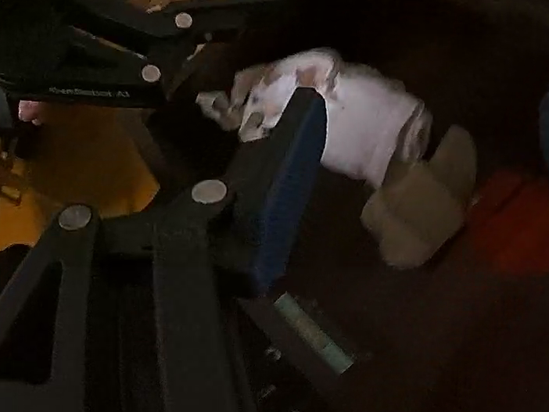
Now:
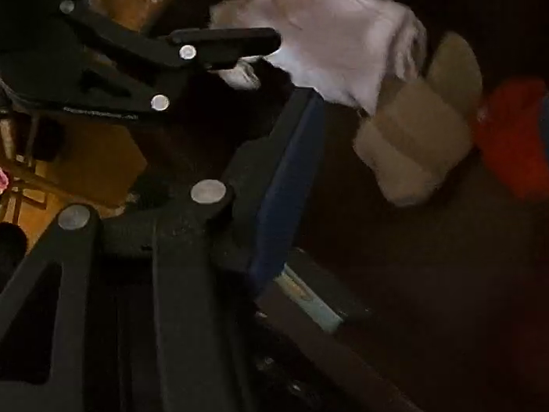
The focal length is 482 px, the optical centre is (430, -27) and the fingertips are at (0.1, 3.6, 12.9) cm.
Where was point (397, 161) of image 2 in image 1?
[398, 232]
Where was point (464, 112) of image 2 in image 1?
[460, 197]
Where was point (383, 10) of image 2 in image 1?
[397, 99]
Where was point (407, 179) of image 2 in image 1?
[406, 248]
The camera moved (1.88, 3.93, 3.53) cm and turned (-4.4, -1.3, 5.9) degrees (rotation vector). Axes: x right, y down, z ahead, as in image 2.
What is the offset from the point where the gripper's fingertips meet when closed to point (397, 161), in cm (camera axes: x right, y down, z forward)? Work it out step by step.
Match in image 1: (398, 232)
Lens distortion: noticeable, but triangulation still works here
Corrected for the turn = (398, 232) rotated by (4.4, 1.3, -5.9) degrees = (434, 187)
Parallax in x = 434 - 397 = 37 px
Pixels from centre = 434 - 430 = 4 px
Depth = (focal length * move right - pixels from centre * move ahead) / parallax = (482 * 1.88 - 4 * 3.53) / 37 = (906.16 - 14.12) / 37 = 892.04 / 37 = 24.1 cm
Right of the camera ≈ -1.8 cm
Down from the camera ≈ 10.0 cm
Offset = (right, down, depth) - fingertips = (-1.8, 10.0, 24.1) - (0.1, 3.6, 12.9) = (-1.9, 6.4, 11.2) cm
Between the fingers? no
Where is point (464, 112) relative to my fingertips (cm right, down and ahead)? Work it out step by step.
Match in image 1: (460, 197)
Lens distortion: too large to triangulate
Depth by eye ≈ 25.1 cm
Right of the camera ≈ 1.8 cm
Down from the camera ≈ 7.4 cm
Offset = (right, down, depth) - fingertips = (1.8, 7.4, 25.1) - (0.1, 3.6, 12.9) = (1.7, 3.8, 12.2) cm
Between the fingers? no
